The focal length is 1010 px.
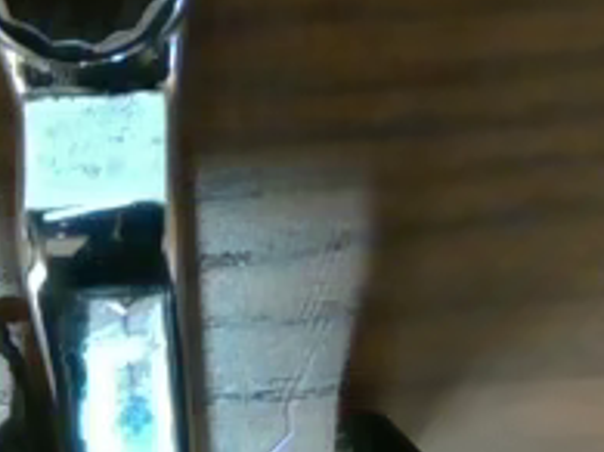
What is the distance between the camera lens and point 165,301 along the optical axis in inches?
2.98

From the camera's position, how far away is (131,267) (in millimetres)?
73

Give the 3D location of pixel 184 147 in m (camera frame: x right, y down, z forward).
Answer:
(-0.010, -0.006, 0.080)

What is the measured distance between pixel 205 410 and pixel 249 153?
0.028 metres

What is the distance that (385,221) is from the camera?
0.283 feet

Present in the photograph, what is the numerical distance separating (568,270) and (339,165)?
2.3 cm

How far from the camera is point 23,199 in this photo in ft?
0.231

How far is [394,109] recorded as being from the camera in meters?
0.080

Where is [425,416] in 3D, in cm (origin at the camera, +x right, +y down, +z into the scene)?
(1.1, 1.8, 9.9)

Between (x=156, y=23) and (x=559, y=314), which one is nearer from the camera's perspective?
(x=156, y=23)

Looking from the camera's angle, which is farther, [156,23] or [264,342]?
[264,342]

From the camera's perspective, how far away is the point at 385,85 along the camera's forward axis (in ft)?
0.259

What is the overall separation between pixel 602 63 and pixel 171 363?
4.1 cm

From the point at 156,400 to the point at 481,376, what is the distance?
3.3 centimetres

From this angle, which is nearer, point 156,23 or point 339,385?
point 156,23

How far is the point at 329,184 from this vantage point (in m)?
0.084

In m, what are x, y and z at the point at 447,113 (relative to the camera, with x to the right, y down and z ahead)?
(0.011, -0.009, 0.081)

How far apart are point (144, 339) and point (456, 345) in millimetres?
32

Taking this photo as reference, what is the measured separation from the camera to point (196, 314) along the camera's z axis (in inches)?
3.53

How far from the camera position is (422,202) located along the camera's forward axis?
3.37 inches
